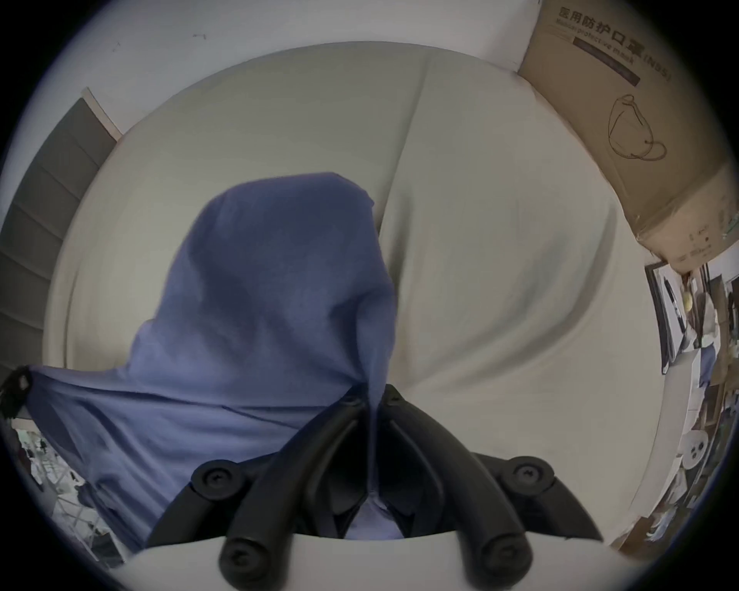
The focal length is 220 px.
Question: The point at (506, 166) — depth? (in m) Return JSON.
Answer: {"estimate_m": 0.156}

Question: What's the z-distance of the point at (500, 250) from the camera? (in m) Return JSON.
Answer: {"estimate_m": 0.133}

Question: I'd like the distance from the camera to the point at (255, 226). (in m) Return JSON.
Answer: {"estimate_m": 0.134}

Question: Now determine: the point at (398, 444) or the point at (239, 398), which is farther from the camera? Return JSON.
Answer: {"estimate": "point at (239, 398)"}

Question: What's the spatial distance between the point at (255, 226) and the point at (500, 250)? (in m) Return JSON.
Answer: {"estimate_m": 0.170}

